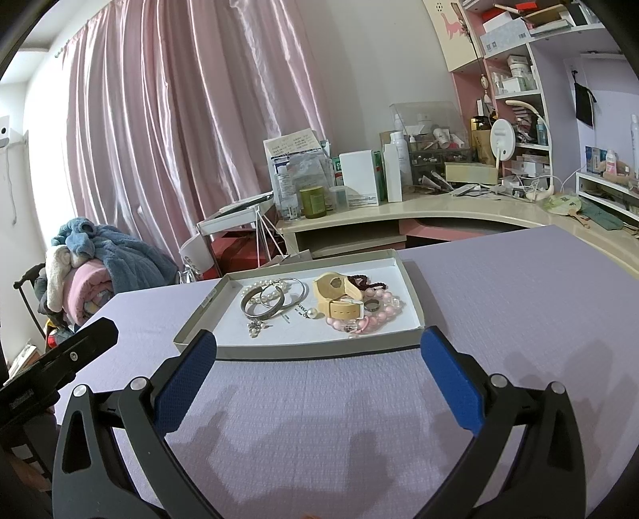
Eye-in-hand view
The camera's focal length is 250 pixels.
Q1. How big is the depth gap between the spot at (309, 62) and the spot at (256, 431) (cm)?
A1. Roughly 61.0 cm

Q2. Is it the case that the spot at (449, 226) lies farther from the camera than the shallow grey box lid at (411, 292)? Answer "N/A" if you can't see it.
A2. Yes

